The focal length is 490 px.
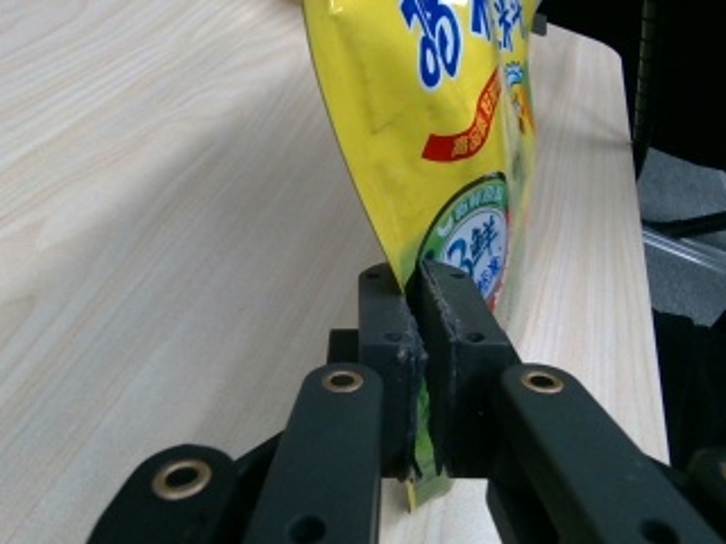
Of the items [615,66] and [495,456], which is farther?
[615,66]

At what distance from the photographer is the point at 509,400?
68 millimetres

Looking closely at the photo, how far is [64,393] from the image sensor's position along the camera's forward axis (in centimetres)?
15.4

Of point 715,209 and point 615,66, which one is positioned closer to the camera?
point 615,66

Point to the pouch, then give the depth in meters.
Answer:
(432, 125), 0.098 meters

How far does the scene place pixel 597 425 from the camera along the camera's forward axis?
0.063 m

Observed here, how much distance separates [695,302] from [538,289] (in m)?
1.128

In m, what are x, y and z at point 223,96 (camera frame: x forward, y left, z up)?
(0.273, 0.077, 0.098)

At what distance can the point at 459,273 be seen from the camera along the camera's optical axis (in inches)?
4.22

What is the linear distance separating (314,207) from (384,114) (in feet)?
0.468

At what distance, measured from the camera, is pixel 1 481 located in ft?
0.446

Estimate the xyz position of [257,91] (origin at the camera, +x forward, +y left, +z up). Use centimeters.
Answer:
(28.4, 6.1, 10.4)

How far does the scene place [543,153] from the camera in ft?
1.004

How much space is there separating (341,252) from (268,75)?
0.144m

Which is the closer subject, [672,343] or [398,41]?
[398,41]

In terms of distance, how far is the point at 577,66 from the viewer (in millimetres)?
407

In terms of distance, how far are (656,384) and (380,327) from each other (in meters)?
0.173

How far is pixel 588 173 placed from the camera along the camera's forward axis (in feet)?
0.990
